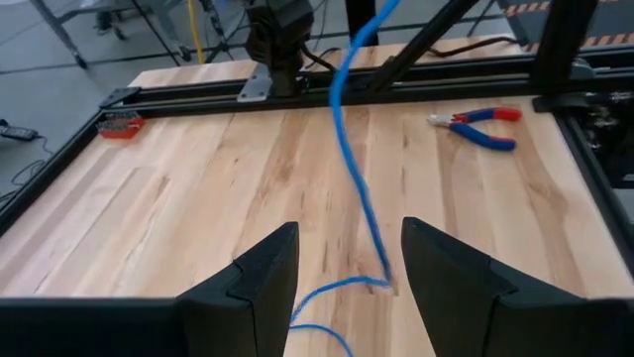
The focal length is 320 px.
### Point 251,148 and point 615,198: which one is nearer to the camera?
Point 615,198.

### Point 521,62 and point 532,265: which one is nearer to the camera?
Point 532,265.

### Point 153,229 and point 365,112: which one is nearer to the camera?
Point 153,229.

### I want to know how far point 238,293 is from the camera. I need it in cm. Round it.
6 centimeters.

